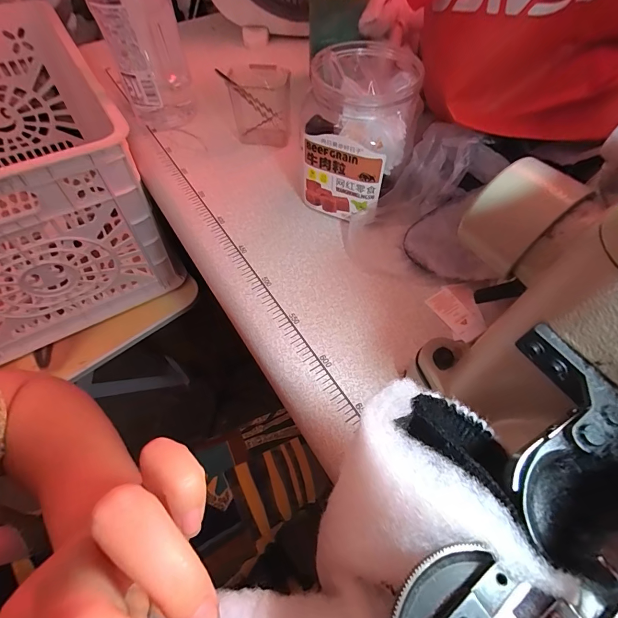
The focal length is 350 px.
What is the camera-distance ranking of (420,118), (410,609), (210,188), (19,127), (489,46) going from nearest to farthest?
1. (410,609)
2. (489,46)
3. (420,118)
4. (210,188)
5. (19,127)

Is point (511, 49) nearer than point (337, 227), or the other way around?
point (511, 49)

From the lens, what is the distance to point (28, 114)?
0.677 meters

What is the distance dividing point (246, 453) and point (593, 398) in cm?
37.0

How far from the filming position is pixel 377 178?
324mm

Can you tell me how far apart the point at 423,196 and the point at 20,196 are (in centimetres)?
42.3

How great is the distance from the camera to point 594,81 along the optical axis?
24.5 cm

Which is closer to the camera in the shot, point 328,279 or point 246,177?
point 328,279

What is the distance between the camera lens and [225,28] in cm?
60.1

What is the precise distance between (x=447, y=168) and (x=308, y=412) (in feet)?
0.877

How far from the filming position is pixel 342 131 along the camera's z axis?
30.8 centimetres

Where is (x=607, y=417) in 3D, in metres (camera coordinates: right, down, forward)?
(0.101, 0.037, 0.118)

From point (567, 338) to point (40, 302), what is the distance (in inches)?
23.40

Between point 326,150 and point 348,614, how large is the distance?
1.062 feet

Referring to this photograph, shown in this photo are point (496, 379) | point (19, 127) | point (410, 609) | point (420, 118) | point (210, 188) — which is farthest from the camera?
point (19, 127)

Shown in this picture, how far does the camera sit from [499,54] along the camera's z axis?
254 mm

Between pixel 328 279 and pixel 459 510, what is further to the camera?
pixel 328 279

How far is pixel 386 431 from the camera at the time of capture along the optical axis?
128 millimetres

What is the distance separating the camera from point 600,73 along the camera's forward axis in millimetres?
244

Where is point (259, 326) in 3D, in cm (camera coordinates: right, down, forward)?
(-4.6, 1.7, 32.1)

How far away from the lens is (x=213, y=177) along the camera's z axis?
0.431m

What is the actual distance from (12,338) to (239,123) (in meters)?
0.453

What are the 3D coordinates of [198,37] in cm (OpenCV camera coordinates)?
(-19.5, -47.7, 61.1)
